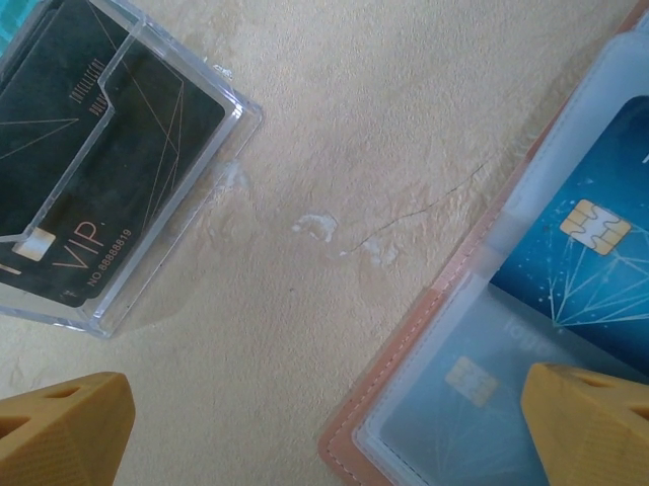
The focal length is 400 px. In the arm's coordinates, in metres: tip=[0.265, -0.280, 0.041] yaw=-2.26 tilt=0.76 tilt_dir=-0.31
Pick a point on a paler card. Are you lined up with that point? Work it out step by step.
Paler card: pixel (461, 390)
Spot straight below the gripper: (351, 375)
Error right in the image ≈ 0.030 m
Error up in the image ≈ -0.002 m
Image right, in the arm's axes = (cos(yaw), sin(yaw)) = (cos(-2.26), sin(-2.26)) = (-0.636, -0.772)
Image up, in the arm's axes = (-sin(yaw), cos(yaw)) = (0.772, -0.636)
Move = error right × image right + error up × image up = 0.030 × (-0.636, -0.772) + (-0.002) × (0.772, -0.636) = (-0.021, -0.022) m
New position = tip + move = (0.265, -0.280) + (-0.021, -0.022) = (0.244, -0.302) m
Length of the move = √((-0.021)² + (-0.022)²) = 0.030 m
Lined up (within 0.02 m)? 0.030 ≥ 0.02, so no
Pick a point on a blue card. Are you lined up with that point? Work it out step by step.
Blue card: pixel (593, 263)
Spot straight below the gripper: (351, 375)
Error right in the image ≈ 0.061 m
Error up in the image ≈ 0.027 m
Image right, in the arm's axes = (cos(yaw), sin(yaw)) = (cos(-2.26), sin(-2.26)) = (-0.636, -0.772)
Image up, in the arm's axes = (-sin(yaw), cos(yaw)) = (0.772, -0.636)
Move = error right × image right + error up × image up = 0.061 × (-0.636, -0.772) + 0.027 × (0.772, -0.636) = (-0.018, -0.064) m
New position = tip + move = (0.265, -0.280) + (-0.018, -0.064) = (0.247, -0.344) m
Length of the move = √((-0.018)² + (-0.064)²) = 0.066 m
Lined up (within 0.02 m)? 0.066 ≥ 0.02, so no
